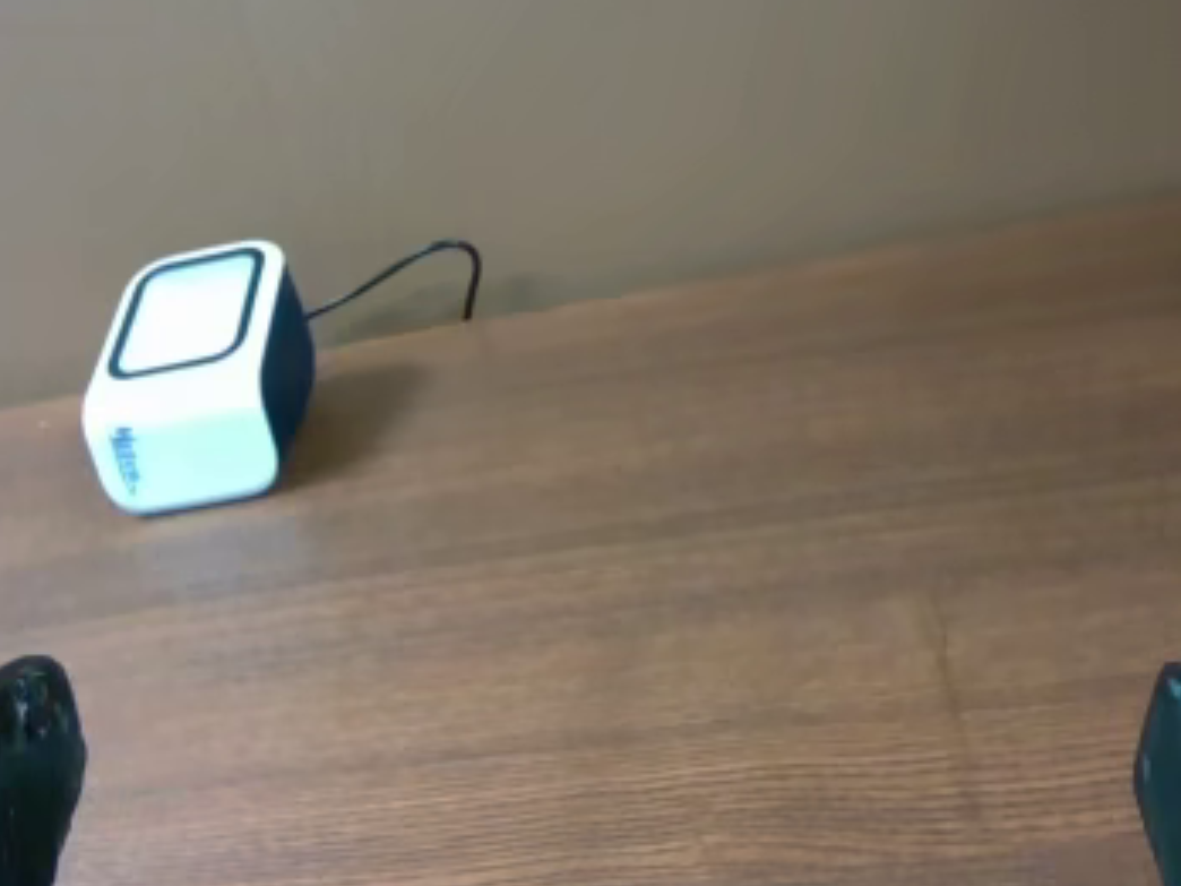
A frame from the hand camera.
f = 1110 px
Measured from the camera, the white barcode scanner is 50.8 centimetres away.
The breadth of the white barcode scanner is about 11.4 centimetres.
